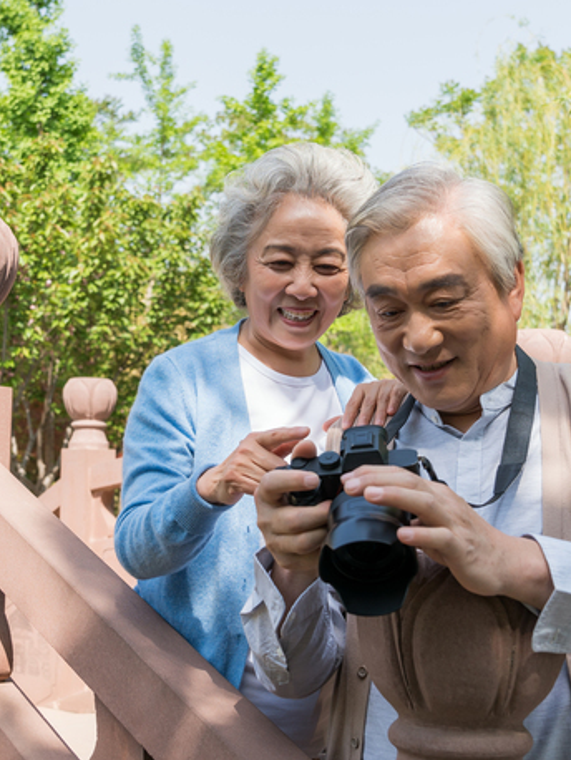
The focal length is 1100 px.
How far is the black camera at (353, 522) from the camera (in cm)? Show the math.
Edge pixels: (352, 426), (353, 614)
True size ≈ 18.2 cm
Size in pixels = sqrt((353 - 352)^2 + (614 - 426)^2) = 188 px
Distance from the camera = focal length * true size / size in pixels = 1100 * 18.2 / 188 = 106.5 cm
